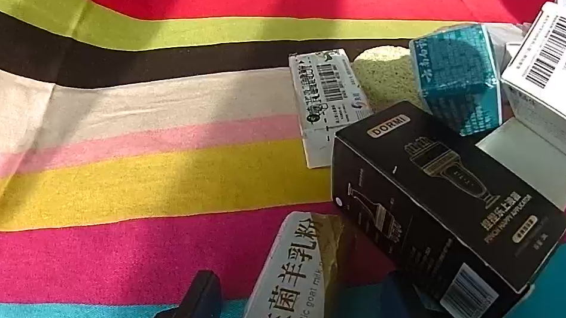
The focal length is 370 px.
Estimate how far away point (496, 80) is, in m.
0.108
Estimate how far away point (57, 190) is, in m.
0.165
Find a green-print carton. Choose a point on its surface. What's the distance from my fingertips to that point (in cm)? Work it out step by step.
Where the fingertips would meet: at (298, 276), depth ≈ 13.1 cm
Green-print carton: at (326, 106), depth ≈ 16.5 cm
Ahead = object depth - fingertip depth = 16.5 - 13.1 = 3.4 cm
Right of the fingertips ≈ 1.3 cm
Down from the fingertips ≈ -6.8 cm
Distance = √(ahead² + right² + down²) = √(3.4² + 1.3² + (-6.8)²) = 7.7 cm
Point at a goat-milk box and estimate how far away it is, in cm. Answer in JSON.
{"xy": [290, 294], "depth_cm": 10.6}
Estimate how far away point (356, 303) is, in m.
0.122
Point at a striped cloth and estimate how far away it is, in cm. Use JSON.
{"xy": [78, 103], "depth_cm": 22.0}
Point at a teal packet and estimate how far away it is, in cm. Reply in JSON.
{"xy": [458, 79], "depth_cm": 11.3}
